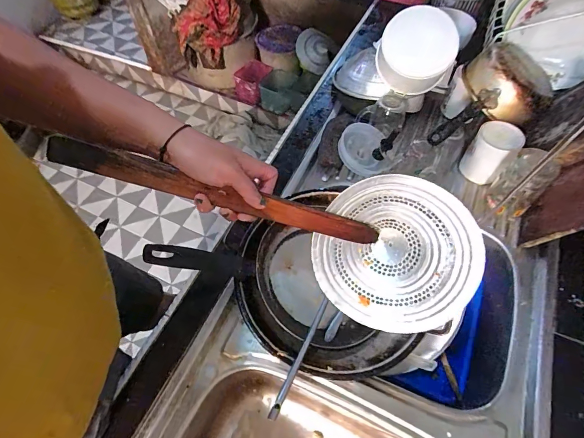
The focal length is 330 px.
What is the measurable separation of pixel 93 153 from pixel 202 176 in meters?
0.106

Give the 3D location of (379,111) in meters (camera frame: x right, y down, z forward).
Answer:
(0.192, -0.237, 0.736)

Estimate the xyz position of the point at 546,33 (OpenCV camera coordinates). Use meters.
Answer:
(0.532, -0.388, 0.700)

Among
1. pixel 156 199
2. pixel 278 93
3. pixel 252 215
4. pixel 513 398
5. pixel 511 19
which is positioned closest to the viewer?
pixel 252 215

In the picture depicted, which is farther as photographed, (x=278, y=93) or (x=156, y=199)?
(x=278, y=93)

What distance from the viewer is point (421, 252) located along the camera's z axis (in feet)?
1.423

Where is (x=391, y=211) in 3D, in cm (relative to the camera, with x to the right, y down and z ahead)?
(12.9, -0.9, 43.4)

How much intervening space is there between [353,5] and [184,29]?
2.749ft

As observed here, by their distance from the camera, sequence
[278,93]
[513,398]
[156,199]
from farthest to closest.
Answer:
[278,93]
[156,199]
[513,398]

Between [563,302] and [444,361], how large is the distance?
215 mm

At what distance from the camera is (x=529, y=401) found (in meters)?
0.478

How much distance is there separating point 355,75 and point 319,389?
0.654 meters

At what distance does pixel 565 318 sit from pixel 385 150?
16.11 inches

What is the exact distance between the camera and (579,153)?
0.596 meters

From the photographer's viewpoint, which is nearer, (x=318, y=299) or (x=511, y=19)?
(x=318, y=299)

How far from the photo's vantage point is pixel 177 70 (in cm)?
202.1

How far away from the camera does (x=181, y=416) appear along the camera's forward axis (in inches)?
18.78

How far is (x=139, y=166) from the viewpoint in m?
0.342

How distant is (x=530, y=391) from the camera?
48.6 cm

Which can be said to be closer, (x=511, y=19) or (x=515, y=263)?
(x=515, y=263)

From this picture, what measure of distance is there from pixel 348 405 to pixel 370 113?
0.571 meters

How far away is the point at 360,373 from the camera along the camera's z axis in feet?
1.527

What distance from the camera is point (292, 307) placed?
21.47 inches
